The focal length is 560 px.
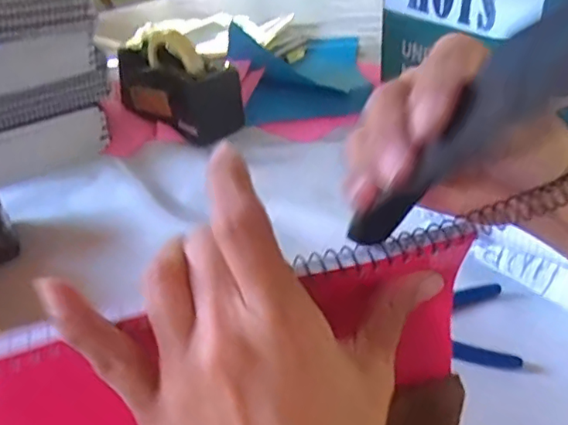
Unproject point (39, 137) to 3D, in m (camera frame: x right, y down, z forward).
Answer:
(-0.311, -0.095, 0.717)

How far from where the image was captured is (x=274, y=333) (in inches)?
7.09

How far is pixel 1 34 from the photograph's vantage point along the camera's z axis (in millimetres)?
608

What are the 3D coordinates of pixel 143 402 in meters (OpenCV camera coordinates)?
(-0.048, 0.065, 0.192)

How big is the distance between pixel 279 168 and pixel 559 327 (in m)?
0.35

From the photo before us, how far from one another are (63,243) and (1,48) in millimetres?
226

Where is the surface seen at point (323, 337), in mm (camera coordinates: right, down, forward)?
(13, 42, 190)

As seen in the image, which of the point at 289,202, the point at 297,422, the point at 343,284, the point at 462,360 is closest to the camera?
the point at 297,422

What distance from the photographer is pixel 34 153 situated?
718 millimetres

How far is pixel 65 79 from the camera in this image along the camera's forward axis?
681mm

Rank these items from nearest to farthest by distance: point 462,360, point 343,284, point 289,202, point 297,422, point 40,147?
point 297,422 → point 343,284 → point 462,360 → point 289,202 → point 40,147

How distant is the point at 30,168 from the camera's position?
2.359ft

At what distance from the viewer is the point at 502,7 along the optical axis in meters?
0.56

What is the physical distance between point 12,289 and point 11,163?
8.59 inches

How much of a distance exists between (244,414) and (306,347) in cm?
2.8

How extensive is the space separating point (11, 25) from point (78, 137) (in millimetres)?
167

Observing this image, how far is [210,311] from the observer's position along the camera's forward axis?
0.19 meters

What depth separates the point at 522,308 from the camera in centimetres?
46.5

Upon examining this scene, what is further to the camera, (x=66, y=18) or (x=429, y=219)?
(x=66, y=18)

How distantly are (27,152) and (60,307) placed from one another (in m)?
0.59

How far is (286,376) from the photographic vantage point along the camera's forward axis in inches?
7.06

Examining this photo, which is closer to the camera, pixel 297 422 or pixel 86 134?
pixel 297 422

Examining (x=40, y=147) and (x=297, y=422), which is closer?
(x=297, y=422)
